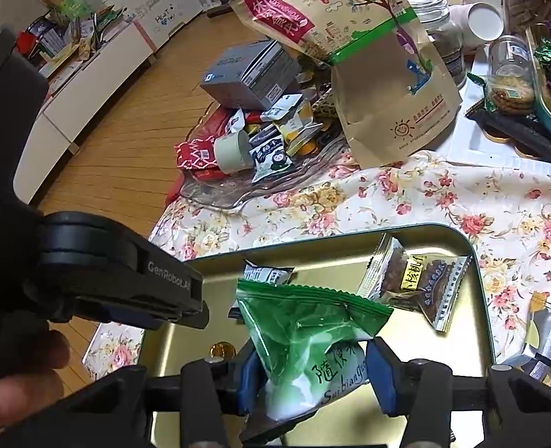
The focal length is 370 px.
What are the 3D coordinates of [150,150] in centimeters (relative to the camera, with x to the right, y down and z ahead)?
(-45.5, -26.7, 127.5)

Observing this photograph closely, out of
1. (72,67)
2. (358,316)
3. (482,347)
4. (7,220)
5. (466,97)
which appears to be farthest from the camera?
(72,67)

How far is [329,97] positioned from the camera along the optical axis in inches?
16.36

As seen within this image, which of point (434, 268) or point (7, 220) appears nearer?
point (7, 220)

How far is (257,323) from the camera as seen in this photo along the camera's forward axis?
117 mm

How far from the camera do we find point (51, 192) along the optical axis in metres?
1.56

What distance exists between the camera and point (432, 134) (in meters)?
0.35

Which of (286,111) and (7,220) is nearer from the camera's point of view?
(7,220)

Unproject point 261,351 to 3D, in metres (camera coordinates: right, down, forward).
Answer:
(-0.005, 0.040, 0.114)

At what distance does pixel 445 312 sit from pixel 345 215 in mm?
146

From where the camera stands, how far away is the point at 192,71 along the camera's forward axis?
5.172 feet

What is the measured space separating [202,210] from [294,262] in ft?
0.47

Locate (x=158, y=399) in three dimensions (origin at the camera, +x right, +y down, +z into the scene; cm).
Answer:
(-3.1, 4.4, 8.4)

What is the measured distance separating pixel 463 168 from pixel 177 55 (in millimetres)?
1900

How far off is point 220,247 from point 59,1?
214.2 centimetres

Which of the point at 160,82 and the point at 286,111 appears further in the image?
the point at 160,82

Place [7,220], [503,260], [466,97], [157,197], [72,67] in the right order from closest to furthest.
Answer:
[7,220]
[503,260]
[466,97]
[157,197]
[72,67]

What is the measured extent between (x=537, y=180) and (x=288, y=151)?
0.859ft

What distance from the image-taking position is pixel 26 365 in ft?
0.35

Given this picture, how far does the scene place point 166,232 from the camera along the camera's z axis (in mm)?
440

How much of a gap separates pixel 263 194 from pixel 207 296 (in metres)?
0.12

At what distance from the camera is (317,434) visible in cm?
25.0

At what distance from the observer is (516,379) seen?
6.9cm
